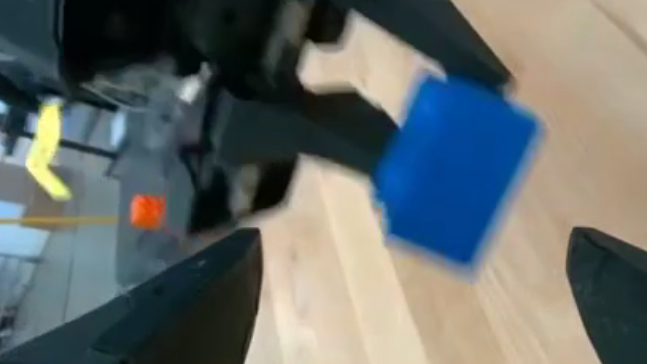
Give the pixel coordinates of any block. Not visible? Then just say "none".
(457, 167)
